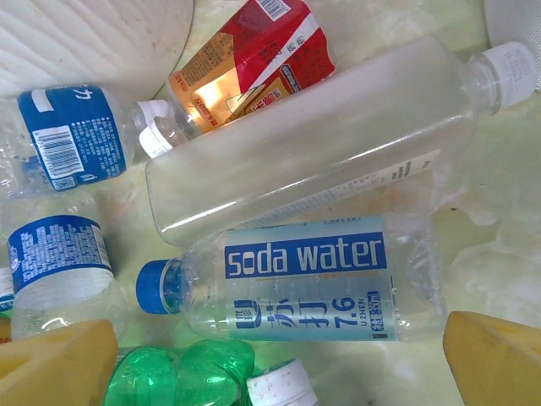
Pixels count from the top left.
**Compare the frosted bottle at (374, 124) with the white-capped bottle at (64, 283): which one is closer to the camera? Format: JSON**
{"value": "frosted bottle"}

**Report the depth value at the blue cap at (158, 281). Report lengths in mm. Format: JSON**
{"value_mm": 186}

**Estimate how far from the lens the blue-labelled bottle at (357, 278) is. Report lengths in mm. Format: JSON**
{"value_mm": 139}

